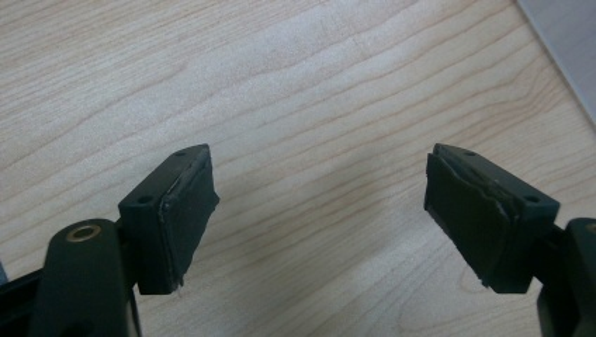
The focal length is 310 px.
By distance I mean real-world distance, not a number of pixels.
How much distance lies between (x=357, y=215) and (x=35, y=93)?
0.134 metres

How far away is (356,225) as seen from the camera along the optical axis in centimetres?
12.0

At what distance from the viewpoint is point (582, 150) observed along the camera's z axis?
13.1 cm

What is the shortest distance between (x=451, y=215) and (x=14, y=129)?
156 millimetres

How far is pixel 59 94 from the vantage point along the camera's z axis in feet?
0.386

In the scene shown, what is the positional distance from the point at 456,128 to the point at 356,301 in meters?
0.082

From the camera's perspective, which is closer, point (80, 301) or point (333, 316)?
point (80, 301)

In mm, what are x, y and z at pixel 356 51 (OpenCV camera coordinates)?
(25, -50, 129)

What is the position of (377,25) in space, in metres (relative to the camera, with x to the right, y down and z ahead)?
(0.034, -0.062, 0.132)

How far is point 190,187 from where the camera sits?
8.2 cm

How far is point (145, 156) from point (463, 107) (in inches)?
5.19

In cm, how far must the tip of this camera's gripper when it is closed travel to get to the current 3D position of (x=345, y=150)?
1.8

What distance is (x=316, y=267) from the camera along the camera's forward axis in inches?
4.60

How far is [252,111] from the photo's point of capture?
123 mm

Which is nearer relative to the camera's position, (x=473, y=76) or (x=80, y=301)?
(x=80, y=301)

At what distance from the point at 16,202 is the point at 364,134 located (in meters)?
0.134

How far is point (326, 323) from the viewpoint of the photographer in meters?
0.114

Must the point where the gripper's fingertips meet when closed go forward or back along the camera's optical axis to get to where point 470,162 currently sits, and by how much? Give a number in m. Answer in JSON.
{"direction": "back", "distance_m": 0.027}

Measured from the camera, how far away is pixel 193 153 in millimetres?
94

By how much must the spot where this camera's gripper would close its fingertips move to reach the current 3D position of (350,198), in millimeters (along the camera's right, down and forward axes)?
(11, 10, 10)

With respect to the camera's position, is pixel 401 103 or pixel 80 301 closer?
pixel 80 301

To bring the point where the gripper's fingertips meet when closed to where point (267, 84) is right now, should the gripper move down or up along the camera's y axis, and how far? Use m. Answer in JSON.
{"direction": "up", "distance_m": 0.036}

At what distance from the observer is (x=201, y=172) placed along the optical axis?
0.297 ft

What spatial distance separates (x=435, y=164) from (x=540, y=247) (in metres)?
0.036

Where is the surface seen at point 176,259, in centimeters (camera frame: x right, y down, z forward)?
(-2.9, 2.1, 7.2)
